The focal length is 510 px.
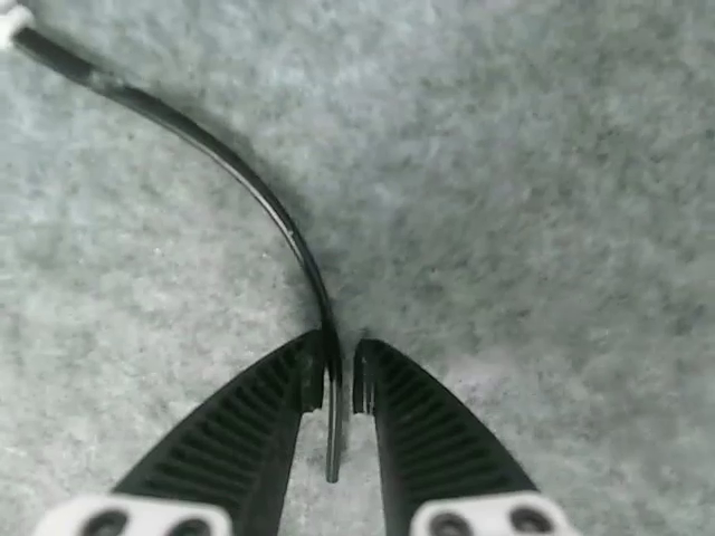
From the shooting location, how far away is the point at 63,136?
11.0 centimetres

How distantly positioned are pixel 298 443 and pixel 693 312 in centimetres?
9.9

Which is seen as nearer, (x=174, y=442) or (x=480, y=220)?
(x=174, y=442)

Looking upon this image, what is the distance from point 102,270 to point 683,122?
0.131 m

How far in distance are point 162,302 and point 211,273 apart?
0.015 m

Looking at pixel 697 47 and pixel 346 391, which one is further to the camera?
pixel 346 391

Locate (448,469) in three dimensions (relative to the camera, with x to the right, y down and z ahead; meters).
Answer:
(0.016, 0.035, 0.085)

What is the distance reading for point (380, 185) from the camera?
0.365 feet

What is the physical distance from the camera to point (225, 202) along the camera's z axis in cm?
11.3

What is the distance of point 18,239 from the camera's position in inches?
4.59

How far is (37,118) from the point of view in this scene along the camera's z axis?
10.8 cm

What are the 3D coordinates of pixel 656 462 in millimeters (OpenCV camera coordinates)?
(77, 51, 128)

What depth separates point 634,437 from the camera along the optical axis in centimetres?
12.6

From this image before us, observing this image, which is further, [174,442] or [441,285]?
[441,285]

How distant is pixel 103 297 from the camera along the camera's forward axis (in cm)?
12.1

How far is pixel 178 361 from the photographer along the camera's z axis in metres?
0.125

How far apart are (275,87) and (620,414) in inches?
4.40

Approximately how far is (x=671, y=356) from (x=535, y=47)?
0.078 meters

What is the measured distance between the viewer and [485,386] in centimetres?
12.3

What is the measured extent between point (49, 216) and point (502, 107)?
10.2 centimetres

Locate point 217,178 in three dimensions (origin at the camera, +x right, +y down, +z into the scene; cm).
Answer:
(-3.0, -1.8, 11.1)
